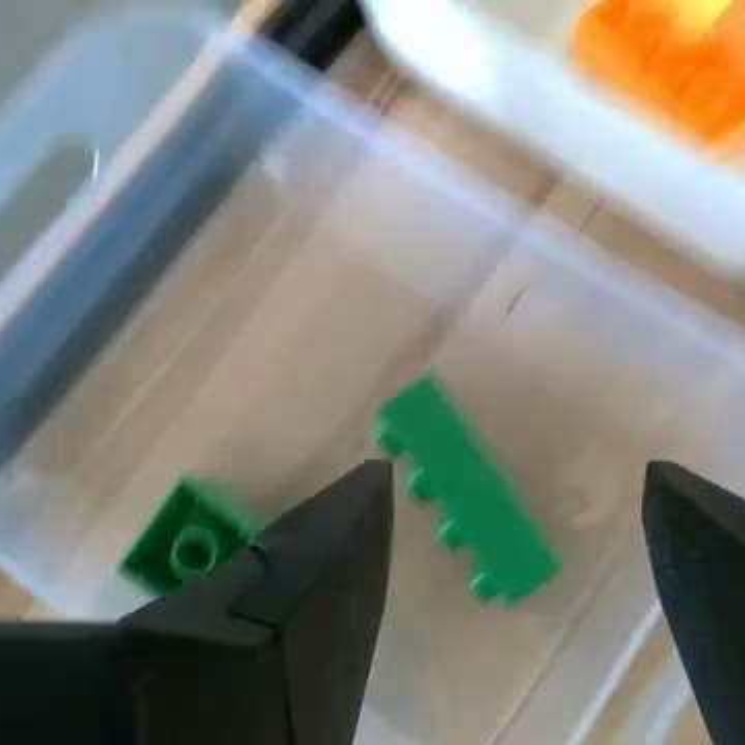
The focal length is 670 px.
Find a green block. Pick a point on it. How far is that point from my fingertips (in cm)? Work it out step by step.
Where the fingertips would meet: pixel (530, 496), depth ≈ 11.0 cm
Green block: pixel (425, 433), depth ≈ 18.4 cm
Ahead = object depth − fingertip depth = 18.4 − 11.0 = 7.4 cm
Right of the fingertips ≈ -2.2 cm
Down from the fingertips ≈ -0.4 cm
Total distance = √(ahead² + right² + down²) = √(7.4² + (-2.2)² + (-0.4)²) = 7.7 cm
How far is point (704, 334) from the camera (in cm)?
22.3
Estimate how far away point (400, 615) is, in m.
0.21
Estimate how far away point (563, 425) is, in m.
0.22
